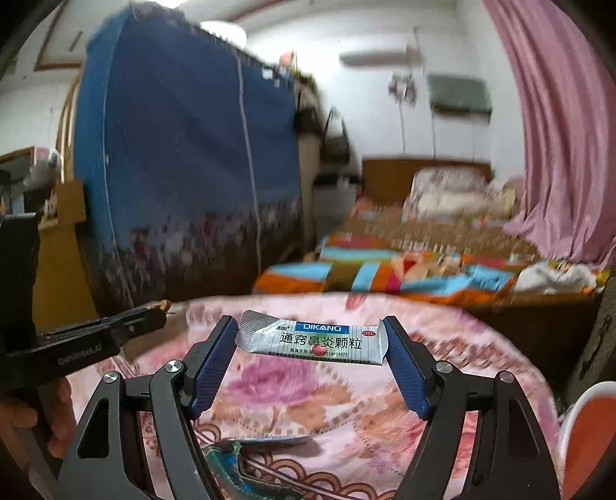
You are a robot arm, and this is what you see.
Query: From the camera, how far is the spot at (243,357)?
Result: 0.233 m
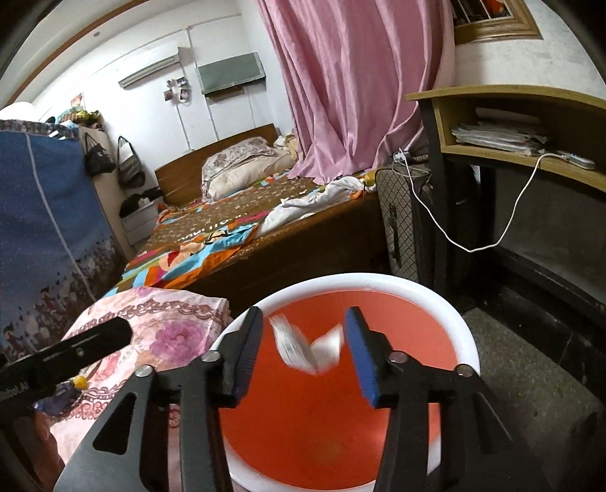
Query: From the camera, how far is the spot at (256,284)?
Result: 0.731 m
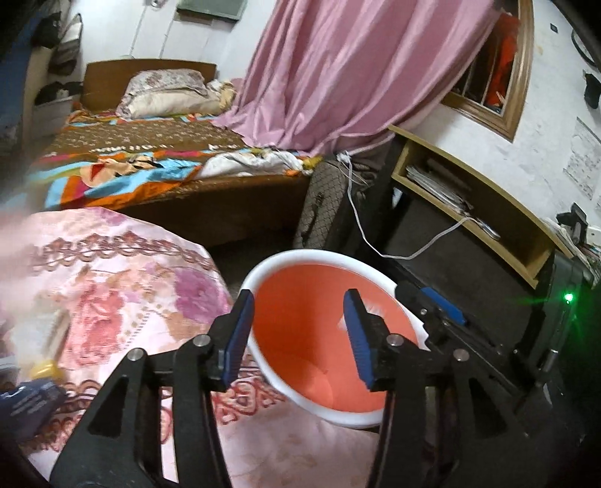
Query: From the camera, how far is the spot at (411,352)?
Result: 0.069 m
